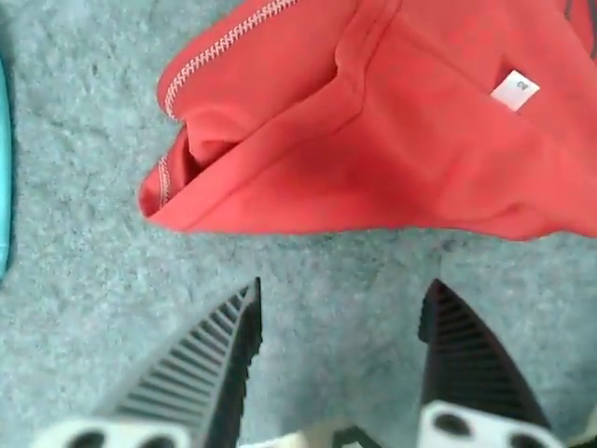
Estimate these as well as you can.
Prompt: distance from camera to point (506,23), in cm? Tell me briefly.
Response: Its depth is about 18.4 cm.

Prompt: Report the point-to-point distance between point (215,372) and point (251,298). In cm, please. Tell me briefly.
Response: 3.1 cm

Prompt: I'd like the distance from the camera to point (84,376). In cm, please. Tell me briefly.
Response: Estimated at 23.5 cm.

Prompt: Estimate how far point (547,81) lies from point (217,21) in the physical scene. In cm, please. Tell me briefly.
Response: Around 14.7 cm, point to point.

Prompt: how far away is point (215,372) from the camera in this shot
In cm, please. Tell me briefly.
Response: It's about 9.0 cm away.

